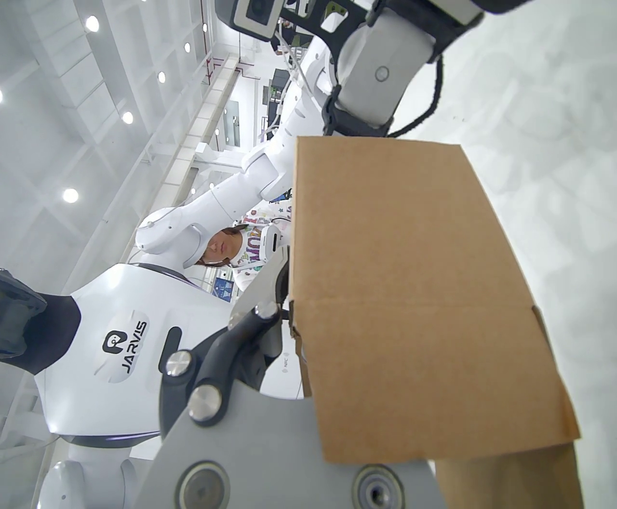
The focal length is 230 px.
Prompt: Whats the length of the carton seen at (405, 289)
A rough figure will do.
Response: 11 centimetres

Prompt: depth of the carton seen at (405, 289)
A rough figure will do.
Response: 7 centimetres

